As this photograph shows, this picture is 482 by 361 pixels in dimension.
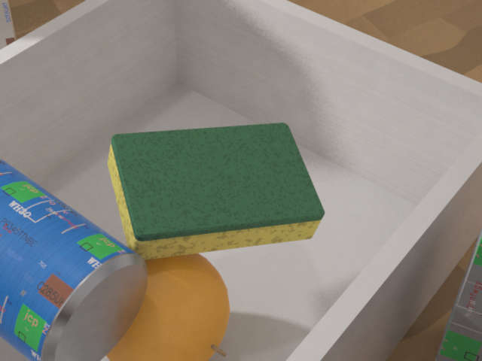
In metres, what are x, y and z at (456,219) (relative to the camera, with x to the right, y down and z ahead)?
(0.131, 0.024, 0.481)

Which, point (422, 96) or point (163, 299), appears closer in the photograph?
point (163, 299)

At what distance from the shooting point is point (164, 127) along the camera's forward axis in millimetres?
653

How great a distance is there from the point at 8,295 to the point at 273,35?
302 millimetres

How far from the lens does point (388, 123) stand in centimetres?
56.9

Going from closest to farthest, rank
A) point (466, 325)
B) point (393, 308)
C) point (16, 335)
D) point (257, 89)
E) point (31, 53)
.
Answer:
point (16, 335) < point (466, 325) < point (393, 308) < point (31, 53) < point (257, 89)

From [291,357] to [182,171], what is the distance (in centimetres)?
14.1

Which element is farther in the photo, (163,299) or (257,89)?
(257,89)

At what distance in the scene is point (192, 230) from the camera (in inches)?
17.12

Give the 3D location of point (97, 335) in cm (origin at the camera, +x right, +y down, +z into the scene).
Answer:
(-7.3, 7.9, 40.0)

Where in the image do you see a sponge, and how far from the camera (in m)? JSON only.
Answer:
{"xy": [212, 189], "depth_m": 0.456}

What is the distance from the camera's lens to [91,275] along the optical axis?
371 mm

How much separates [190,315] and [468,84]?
0.773 feet

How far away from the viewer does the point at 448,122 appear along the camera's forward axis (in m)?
0.535

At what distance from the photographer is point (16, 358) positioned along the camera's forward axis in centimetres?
49.4

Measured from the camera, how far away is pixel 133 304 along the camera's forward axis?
0.417 metres

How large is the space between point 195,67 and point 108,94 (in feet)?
0.277

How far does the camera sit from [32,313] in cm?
37.0
